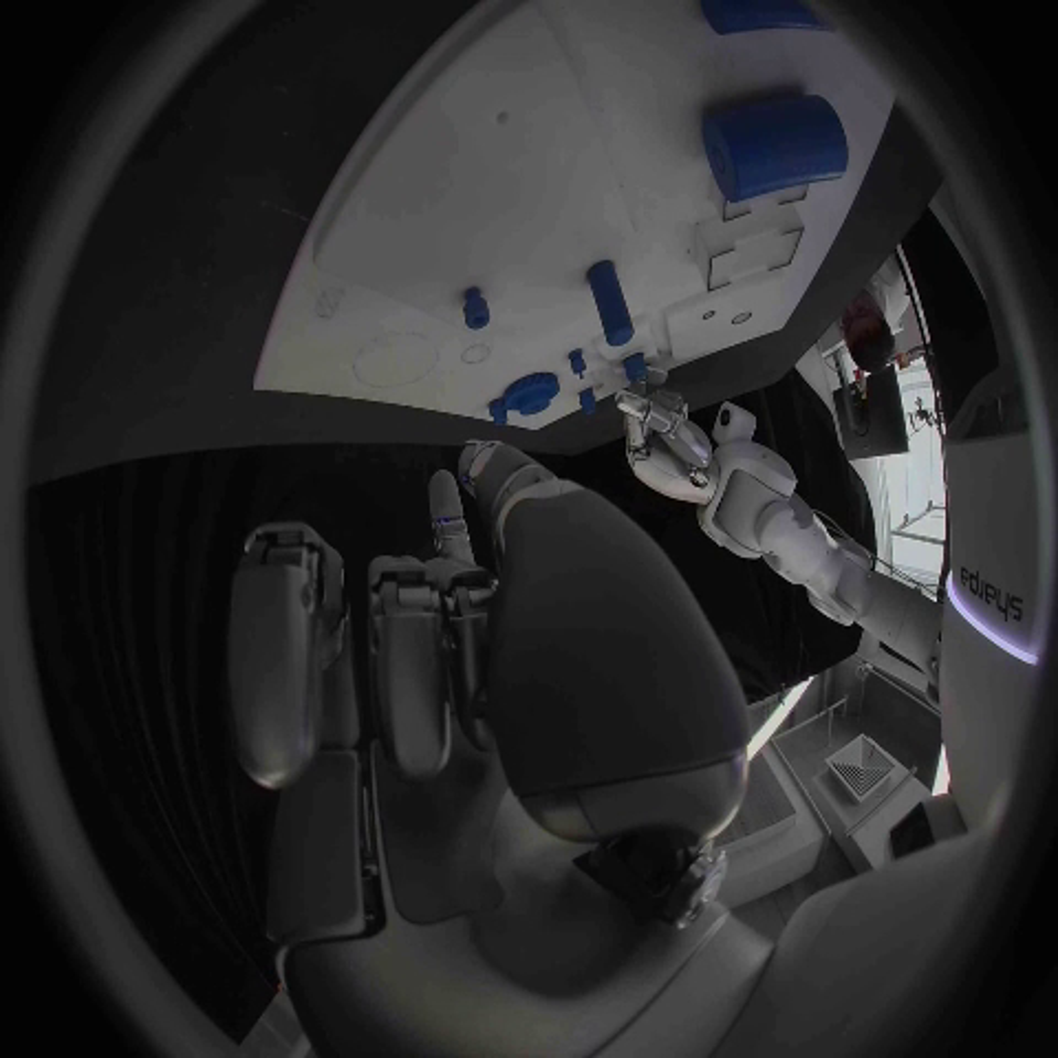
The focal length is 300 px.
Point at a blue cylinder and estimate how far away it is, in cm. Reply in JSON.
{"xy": [605, 281], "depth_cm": 13.6}
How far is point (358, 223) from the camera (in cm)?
7.7
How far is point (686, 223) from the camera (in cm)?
12.4
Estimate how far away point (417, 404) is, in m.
0.270
